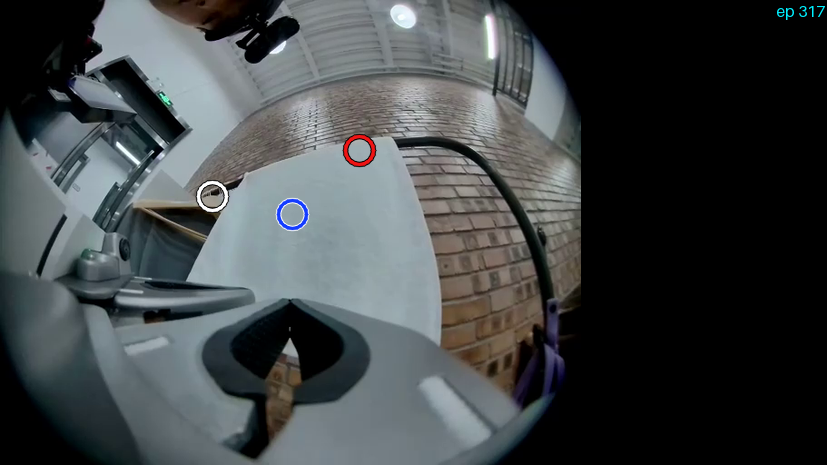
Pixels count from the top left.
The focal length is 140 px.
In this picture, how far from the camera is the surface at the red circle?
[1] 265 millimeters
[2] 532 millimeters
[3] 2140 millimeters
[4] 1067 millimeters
[1] 265 millimeters
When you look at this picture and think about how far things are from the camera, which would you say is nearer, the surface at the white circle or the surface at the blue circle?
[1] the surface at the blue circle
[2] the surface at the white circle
[1] the surface at the blue circle
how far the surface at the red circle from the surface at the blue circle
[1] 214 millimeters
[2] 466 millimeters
[1] 214 millimeters
